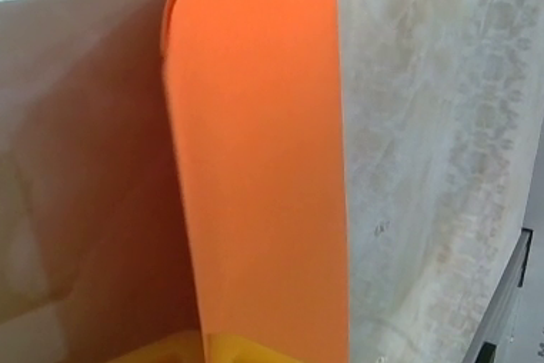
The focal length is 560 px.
1. Alignment to the orange paper at (256, 153), two components please: lateral and vertical.
Right by 0.9 centimeters, up by 2.3 centimeters
2. Would a 5 centimeters advance of the TCP along its approach vector fall short of the orange paper at (256, 153)? True or false?
False
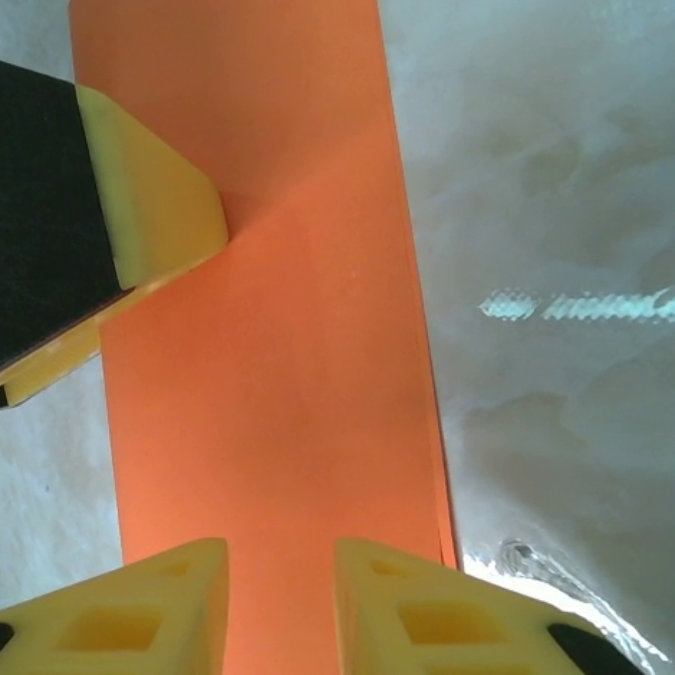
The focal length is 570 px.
3. Would a 3.8 centimeters advance of the TCP along its approach vector fall short of the paper at (279, 404)? True or false?
True
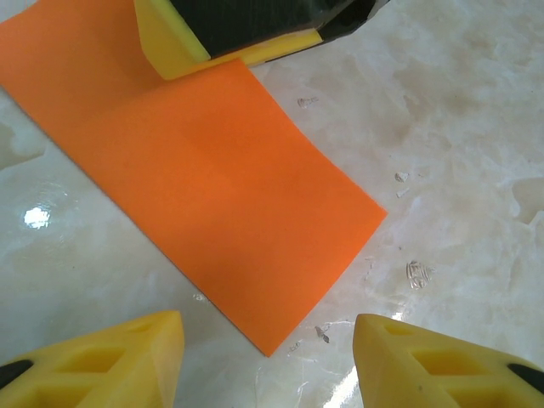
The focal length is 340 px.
4. Would a 4 centimeters advance of the TCP along its approach vector fall short of the sheet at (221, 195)? True or false?
True
